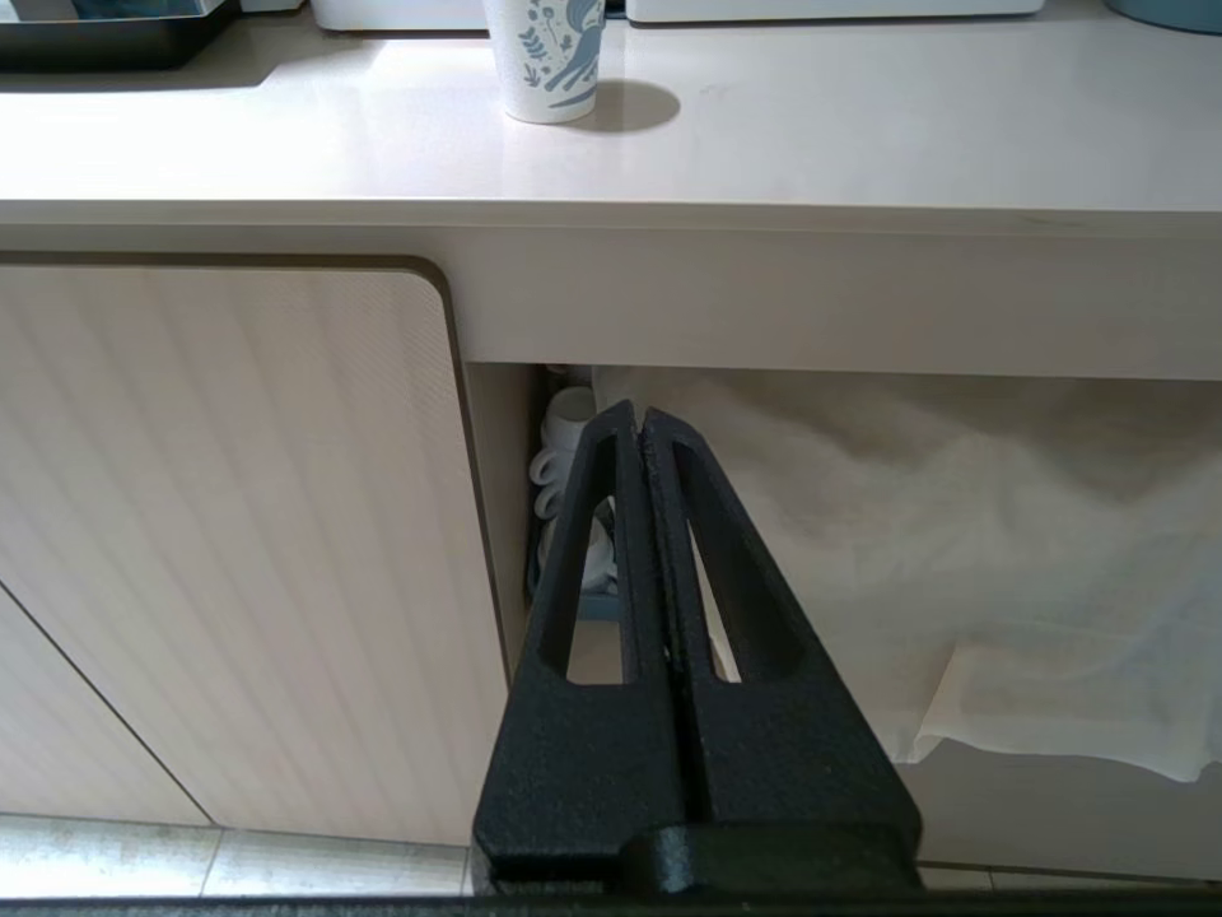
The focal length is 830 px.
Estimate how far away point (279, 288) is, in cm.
44.2
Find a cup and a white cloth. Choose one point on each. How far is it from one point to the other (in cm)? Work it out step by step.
Cup: at (546, 49), depth ≈ 43.0 cm
White cloth: at (1078, 552), depth ≈ 68.9 cm
Difference across the image ≈ 52.5 cm
Depth difference = 68.9 − 43.0 = 25.9 cm
Straight-line distance = √(difference across the image² + depth difference²) = √(52.5² + 25.9²) = 58.5 cm
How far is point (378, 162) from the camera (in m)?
0.437
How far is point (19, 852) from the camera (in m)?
1.081
